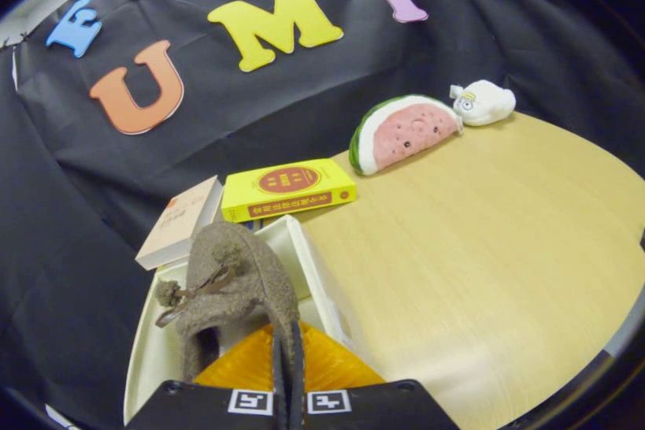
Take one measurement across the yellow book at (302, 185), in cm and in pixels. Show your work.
True span ≈ 26.6 cm
Opposite edges: (222, 200), (349, 177)
Apparent span = √((349 − 222)² + (200 − 177)²) = 129 px
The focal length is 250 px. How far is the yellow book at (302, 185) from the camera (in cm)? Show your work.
Depth = focal length × true span ÷ apparent span = 250 × 26.6 ÷ 129 = 51.6 cm
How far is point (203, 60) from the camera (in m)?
0.612
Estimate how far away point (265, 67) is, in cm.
65.6
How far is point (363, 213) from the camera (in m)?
0.463
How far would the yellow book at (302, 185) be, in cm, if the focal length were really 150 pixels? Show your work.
Depth = focal length × true span ÷ apparent span = 150 × 26.6 ÷ 129 = 30.9 cm
